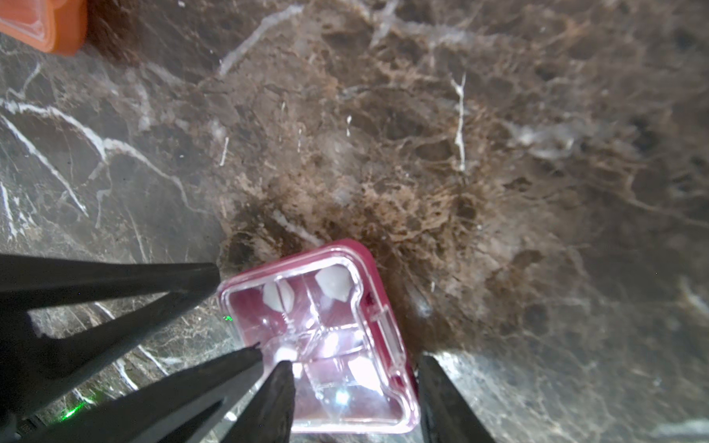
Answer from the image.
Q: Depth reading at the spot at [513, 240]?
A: It's about 3.3 inches away.
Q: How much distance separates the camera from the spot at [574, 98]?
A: Looks like 2.7 inches.
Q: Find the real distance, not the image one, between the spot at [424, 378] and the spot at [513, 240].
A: It comes to 2.0 inches.
